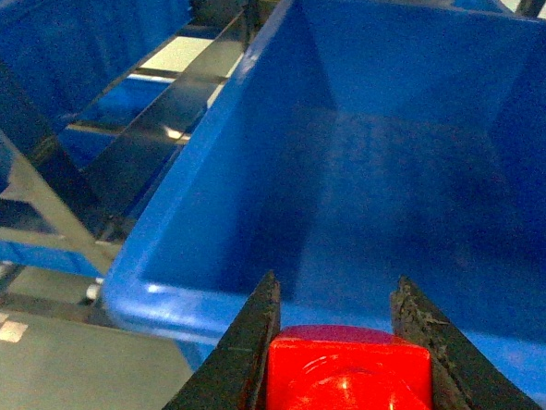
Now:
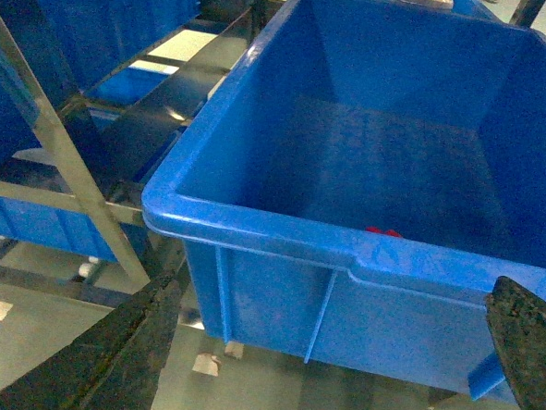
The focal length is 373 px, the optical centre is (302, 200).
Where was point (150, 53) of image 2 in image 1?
[142, 65]
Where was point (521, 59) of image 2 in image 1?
[535, 55]
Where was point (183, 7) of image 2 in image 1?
[174, 15]
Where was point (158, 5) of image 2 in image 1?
[146, 16]
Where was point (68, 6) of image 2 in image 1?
[47, 32]
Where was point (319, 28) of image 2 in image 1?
[313, 34]
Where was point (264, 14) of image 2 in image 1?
[258, 15]
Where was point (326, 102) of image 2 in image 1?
[326, 110]
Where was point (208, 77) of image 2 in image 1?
[204, 86]
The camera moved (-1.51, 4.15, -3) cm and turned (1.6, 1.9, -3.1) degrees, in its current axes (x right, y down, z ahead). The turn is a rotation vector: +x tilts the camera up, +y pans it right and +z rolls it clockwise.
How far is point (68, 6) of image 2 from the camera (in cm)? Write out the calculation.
Match in image 1: (47, 32)
Lens distortion: small
Corrected for the turn = (47, 32) rotated by (-1.6, -1.9, 3.1) degrees = (41, 27)
Disparity in x = 41 - 68 = -27 px
Pixels from centre = 41 - 302 = -261 px
Depth = (focal length · move right - pixels from centre · move ahead) / disparity = (373 · (-1.51) - (-261) · (-3)) / (-27) = (-563.23 - 783) / (-27) = -1346.23 / (-27) = 49.9 cm
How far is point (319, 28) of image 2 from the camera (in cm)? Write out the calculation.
Match in image 1: (313, 34)
Lens distortion: small
Corrected for the turn = (313, 34) rotated by (-1.6, -1.9, 3.1) degrees = (309, 47)
Disparity in y = 47 - 28 = 19 px
Pixels from centre = 47 - 200 = -153 px
Depth = (focal length · move down - pixels from centre · move ahead) / disparity = (373 · 4.15 - (-153) · (-3)) / 19 = (1547.95 - 459) / 19 = 1088.95 / 19 = 57.3 cm
